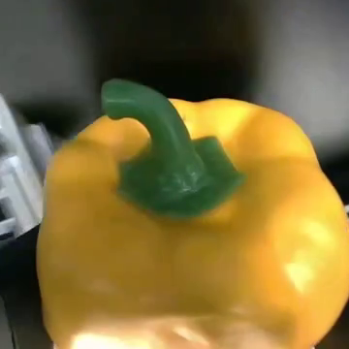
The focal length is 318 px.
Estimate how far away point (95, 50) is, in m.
0.10
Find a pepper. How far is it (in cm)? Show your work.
Pixel: (194, 223)
Edge pixels: (44, 214), (345, 214)
Size in the image = 345 - 44 = 301 px
True size ≈ 6.5 cm
Distance = focal length * true size / size in the image = 318 * 6.5 / 301 = 6.9 cm
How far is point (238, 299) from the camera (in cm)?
5.5
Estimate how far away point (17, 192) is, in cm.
11.6
